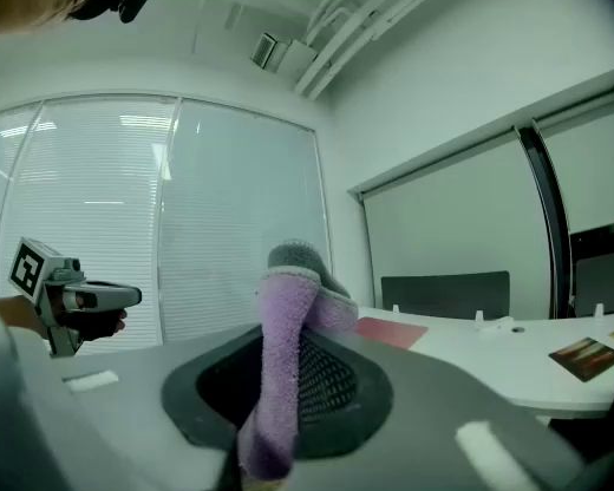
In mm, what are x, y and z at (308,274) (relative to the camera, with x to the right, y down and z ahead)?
(1, 15, 94)

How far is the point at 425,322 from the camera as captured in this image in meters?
0.95

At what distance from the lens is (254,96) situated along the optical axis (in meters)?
1.25

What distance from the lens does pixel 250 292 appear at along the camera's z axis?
3.564 ft

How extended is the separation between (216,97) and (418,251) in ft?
6.54

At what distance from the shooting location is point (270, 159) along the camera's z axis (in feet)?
4.21

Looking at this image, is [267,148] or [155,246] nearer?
[155,246]

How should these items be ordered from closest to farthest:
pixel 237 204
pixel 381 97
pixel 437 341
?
1. pixel 437 341
2. pixel 237 204
3. pixel 381 97

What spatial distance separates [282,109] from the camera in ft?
4.58

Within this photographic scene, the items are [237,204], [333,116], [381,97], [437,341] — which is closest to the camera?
[437,341]

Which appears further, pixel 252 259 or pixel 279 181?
pixel 279 181

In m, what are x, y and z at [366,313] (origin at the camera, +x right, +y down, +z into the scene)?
(0.464, 0.521, 1.326)

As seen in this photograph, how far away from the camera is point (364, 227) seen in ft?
5.69

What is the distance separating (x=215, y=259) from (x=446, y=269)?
1533 millimetres

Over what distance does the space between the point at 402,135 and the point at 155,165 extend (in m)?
1.75

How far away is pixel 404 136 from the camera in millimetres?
1160

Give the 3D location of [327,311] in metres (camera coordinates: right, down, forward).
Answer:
(0.013, 0.041, 0.110)

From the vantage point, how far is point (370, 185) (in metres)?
1.59

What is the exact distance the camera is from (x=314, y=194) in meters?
1.48

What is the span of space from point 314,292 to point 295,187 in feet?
4.54

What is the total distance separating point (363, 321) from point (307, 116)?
1878 mm

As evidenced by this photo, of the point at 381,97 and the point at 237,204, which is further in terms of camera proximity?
the point at 381,97

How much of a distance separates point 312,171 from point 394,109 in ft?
2.89
